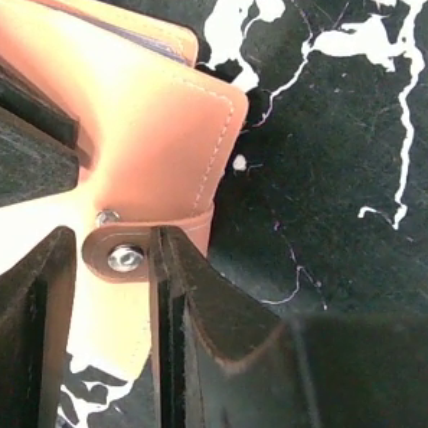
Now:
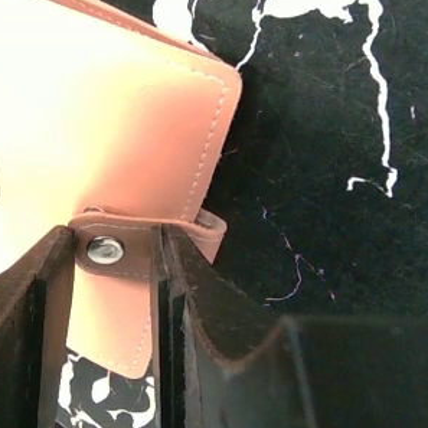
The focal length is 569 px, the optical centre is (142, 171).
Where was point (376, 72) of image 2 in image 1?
[406, 120]
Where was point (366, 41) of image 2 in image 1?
[403, 90]
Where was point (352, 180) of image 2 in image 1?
[364, 209]
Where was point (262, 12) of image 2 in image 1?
[312, 46]
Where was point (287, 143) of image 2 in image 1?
[311, 167]
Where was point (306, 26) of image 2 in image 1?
[350, 67]
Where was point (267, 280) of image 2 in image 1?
[266, 284]
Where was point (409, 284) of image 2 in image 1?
[397, 306]
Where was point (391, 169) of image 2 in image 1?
[401, 205]
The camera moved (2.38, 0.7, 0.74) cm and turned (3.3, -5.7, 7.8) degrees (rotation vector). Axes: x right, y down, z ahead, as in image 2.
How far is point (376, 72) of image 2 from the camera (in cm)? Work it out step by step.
Same point in image 1: (406, 120)
Lens distortion: small
Corrected for the turn = (406, 120) rotated by (-3.3, 5.7, -7.8) degrees = (469, 110)
Disparity in x = 469 − 376 = 93 px
Pixels from centre = 469 − 142 = 327 px
Depth = (focal length × move right − pixels from centre × move ahead) / disparity = (569 × 2.38 − 327 × 0.74) / 93 = (1354.22 − 241.98) / 93 = 1112.24 / 93 = 12.0 cm
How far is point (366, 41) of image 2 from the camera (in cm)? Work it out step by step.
Same point in image 1: (403, 90)
Lens distortion: small
Corrected for the turn = (403, 90) rotated by (-3.3, 5.7, -7.8) degrees = (460, 80)
Disparity in x = 460 − 366 = 94 px
Pixels from centre = 460 − 142 = 318 px
Depth = (focal length × move right − pixels from centre × move ahead) / disparity = (569 × 2.38 − 318 × 0.74) / 94 = (1354.22 − 235.32) / 94 = 1118.9 / 94 = 11.9 cm
